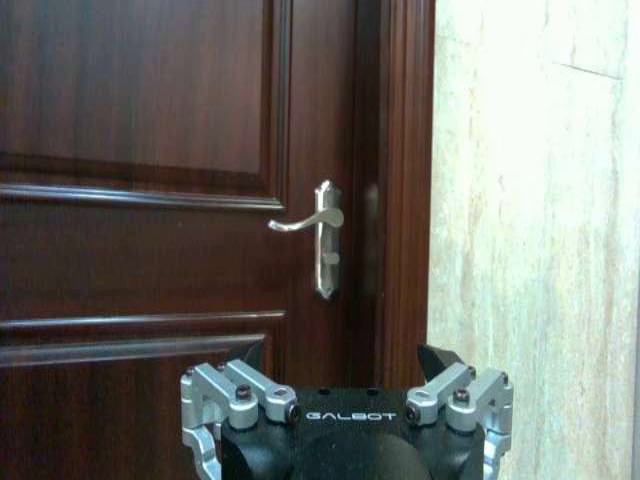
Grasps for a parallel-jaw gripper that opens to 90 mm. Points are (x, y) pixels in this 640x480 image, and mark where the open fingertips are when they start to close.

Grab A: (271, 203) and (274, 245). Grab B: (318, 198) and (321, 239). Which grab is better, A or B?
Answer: B

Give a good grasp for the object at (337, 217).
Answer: [[302, 208], [303, 237]]

